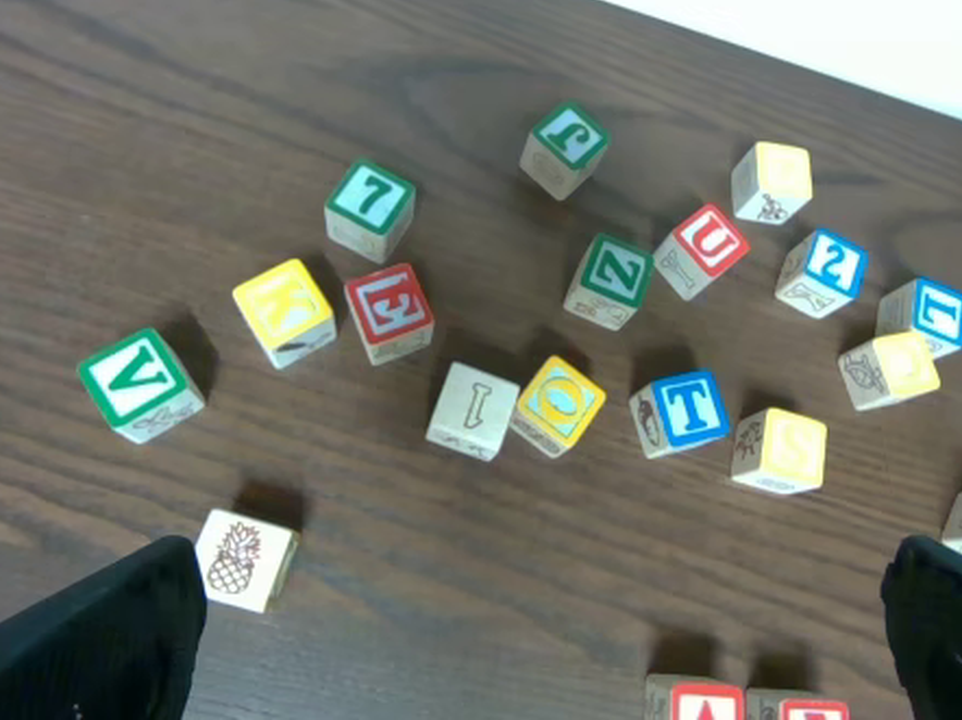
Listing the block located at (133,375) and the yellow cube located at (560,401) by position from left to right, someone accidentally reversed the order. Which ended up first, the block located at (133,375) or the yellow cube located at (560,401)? The yellow cube.
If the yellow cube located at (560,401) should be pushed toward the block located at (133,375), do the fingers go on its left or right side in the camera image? Right.
